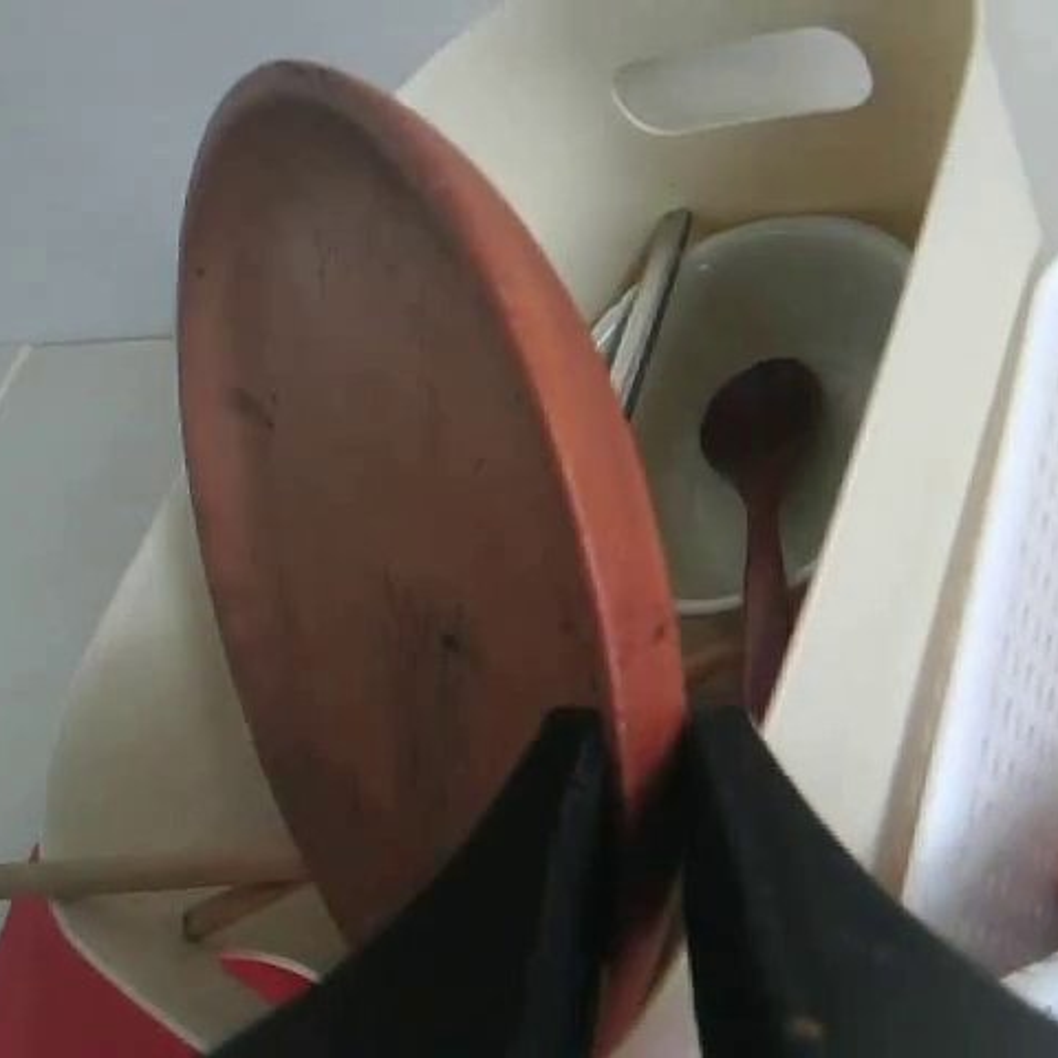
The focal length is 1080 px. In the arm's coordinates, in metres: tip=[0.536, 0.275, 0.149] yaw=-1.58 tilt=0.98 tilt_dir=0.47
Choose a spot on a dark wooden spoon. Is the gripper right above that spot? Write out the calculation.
Dark wooden spoon: pixel (759, 477)
Going straight down, the gripper lands at: (977, 899)
Offset right in the picture ≈ -0.055 m
Offset up in the picture ≈ 0.117 m
Picture right, in the arm's axes = (cos(yaw), sin(yaw)) = (cos(-1.58), sin(-1.58)) = (-0.009, -1.000)
Picture up, in the arm's axes = (-sin(yaw), cos(yaw)) = (1.000, -0.009)
Move = offset right × picture right + offset up × picture up = -0.055 × (-0.009, -1.000) + 0.117 × (1.000, -0.009) = (0.117, 0.054) m
New position = tip + move = (0.536, 0.275) + (0.117, 0.054) = (0.653, 0.329) m
Length of the move = √(0.117² + 0.054²) = 0.129 m
Lined up (within 0.02 m)? 0.129 ≥ 0.02, so no
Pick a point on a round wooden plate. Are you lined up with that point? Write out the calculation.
Round wooden plate: pixel (380, 508)
Going straight down, the gripper lands at: (977, 899)
Offset right in the picture ≈ -0.052 m
Offset up in the picture ≈ 0.050 m
Picture right, in the arm's axes = (cos(yaw), sin(yaw)) = (cos(-1.58), sin(-1.58)) = (-0.009, -1.000)
Picture up, in the arm's axes = (-sin(yaw), cos(yaw)) = (1.000, -0.009)
Move = offset right × picture right + offset up × picture up = -0.052 × (-0.009, -1.000) + 0.050 × (1.000, -0.009) = (0.050, 0.052) m
New position = tip + move = (0.536, 0.275) + (0.050, 0.052) = (0.586, 0.327) m
Length of the move = √(0.050² + 0.052²) = 0.072 m
Lined up (within 0.02 m)? 0.072 ≥ 0.02, so no
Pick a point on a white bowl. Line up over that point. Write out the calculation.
White bowl: pixel (823, 307)
Going straight down, the gripper lands at: (977, 899)
Offset right in the picture ≈ -0.033 m
Offset up in the picture ≈ 0.168 m
Picture right, in the arm's axes = (cos(yaw), sin(yaw)) = (cos(-1.58), sin(-1.58)) = (-0.009, -1.000)
Picture up, in the arm's axes = (-sin(yaw), cos(yaw)) = (1.000, -0.009)
Move = offset right × picture right + offset up × picture up = -0.033 × (-0.009, -1.000) + 0.168 × (1.000, -0.009) = (0.168, 0.031) m
New position = tip + move = (0.536, 0.275) + (0.168, 0.031) = (0.704, 0.306) m
Length of the move = √(0.168² + 0.031²) = 0.171 m
Already lined up (within 0.02 m)? 0.171 ≥ 0.02, so no
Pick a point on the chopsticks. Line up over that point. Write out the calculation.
Chopsticks: pixel (98, 878)
Going straight down, the gripper lands at: (977, 899)
Offset right in the picture ≈ -0.160 m
Offset up in the picture ≈ 0.006 m
Picture right, in the arm's axes = (cos(yaw), sin(yaw)) = (cos(-1.58), sin(-1.58)) = (-0.009, -1.000)
Picture up, in the arm's axes = (-sin(yaw), cos(yaw)) = (1.000, -0.009)
Move = offset right × picture right + offset up × picture up = -0.160 × (-0.009, -1.000) + 0.006 × (1.000, -0.009) = (0.007, 0.160) m
New position = tip + move = (0.536, 0.275) + (0.007, 0.160) = (0.543, 0.435) m
Length of the move = √(0.007² + 0.160²) = 0.160 m
Already lined up (within 0.02 m)? 0.160 ≥ 0.02, so no
